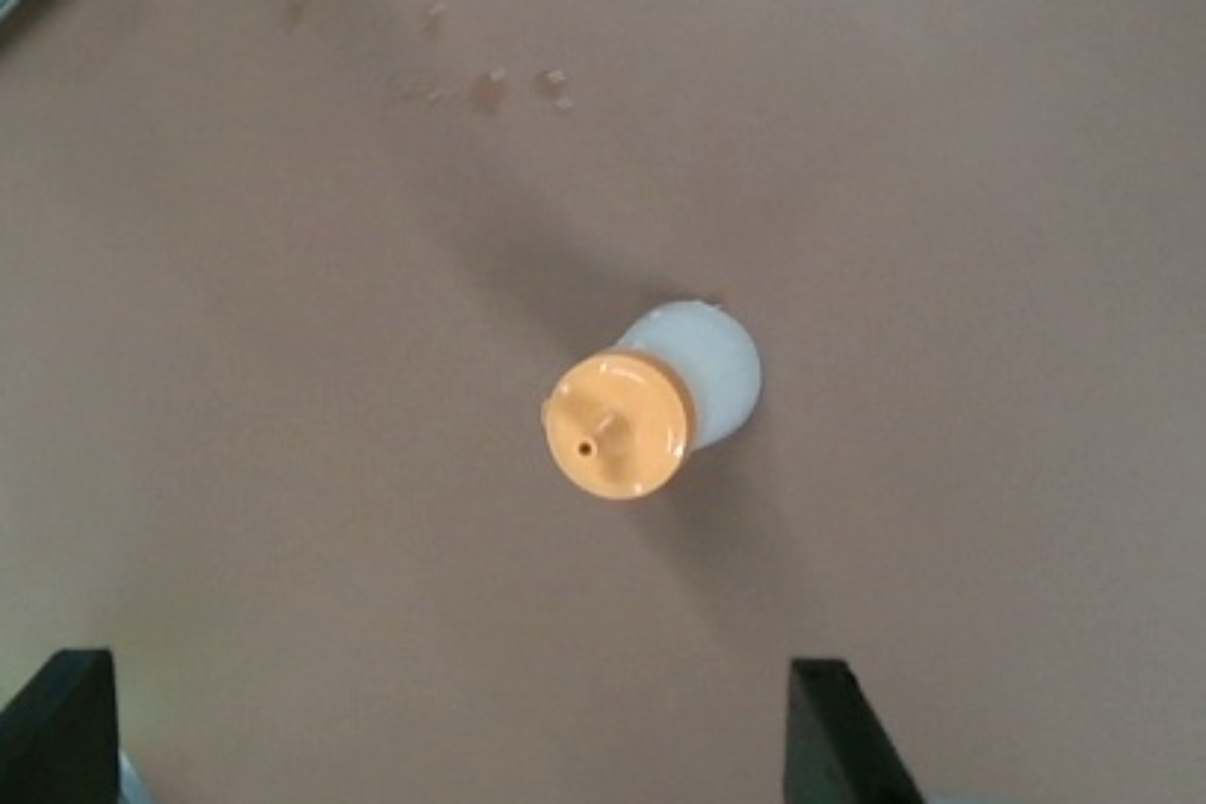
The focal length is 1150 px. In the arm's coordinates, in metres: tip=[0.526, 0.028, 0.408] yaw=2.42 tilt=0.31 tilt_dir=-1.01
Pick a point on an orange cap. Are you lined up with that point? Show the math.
Orange cap: pixel (619, 415)
Spot straight below the gripper: (754, 365)
Offset right in the image ≈ -0.033 m
Offset up in the image ≈ -0.002 m
Image right, in the arm's axes = (cos(yaw), sin(yaw)) = (cos(2.42), sin(2.42)) = (-0.751, 0.661)
Image up, in the arm's axes = (-sin(yaw), cos(yaw)) = (-0.661, -0.751)
Move = offset right × image right + offset up × image up = -0.033 × (-0.751, 0.661) + (-0.002) × (-0.661, -0.751) = (0.026, -0.020) m
Target = tip + move = (0.526, 0.028) + (0.026, -0.020) = (0.552, 0.008) m
Distance to move = √(0.026² + (-0.020)²) = 0.033 m
Lined up (within 0.02 m)? 0.033 ≥ 0.02, so no
